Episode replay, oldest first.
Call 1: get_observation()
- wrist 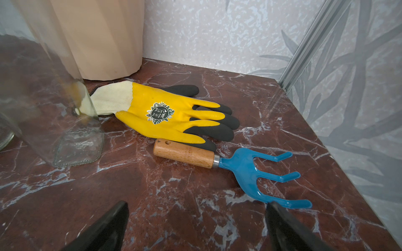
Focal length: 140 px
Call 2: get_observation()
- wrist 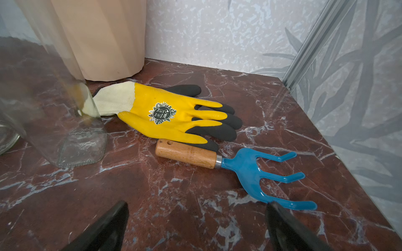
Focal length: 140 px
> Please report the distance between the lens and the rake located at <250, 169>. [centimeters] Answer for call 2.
About 19.4 cm.
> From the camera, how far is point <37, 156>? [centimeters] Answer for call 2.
About 17.5 cm.
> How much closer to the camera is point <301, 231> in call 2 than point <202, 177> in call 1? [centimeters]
12.2 cm.
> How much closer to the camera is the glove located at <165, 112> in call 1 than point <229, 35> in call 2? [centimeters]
15.1 cm.
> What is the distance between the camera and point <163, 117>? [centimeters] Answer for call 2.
About 22.3 cm.
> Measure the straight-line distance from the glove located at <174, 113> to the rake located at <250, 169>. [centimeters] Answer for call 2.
About 13.8 cm.
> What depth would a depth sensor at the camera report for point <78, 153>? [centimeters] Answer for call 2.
About 17.2 cm.
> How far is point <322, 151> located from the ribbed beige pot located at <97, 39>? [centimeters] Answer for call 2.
About 41.9 cm.
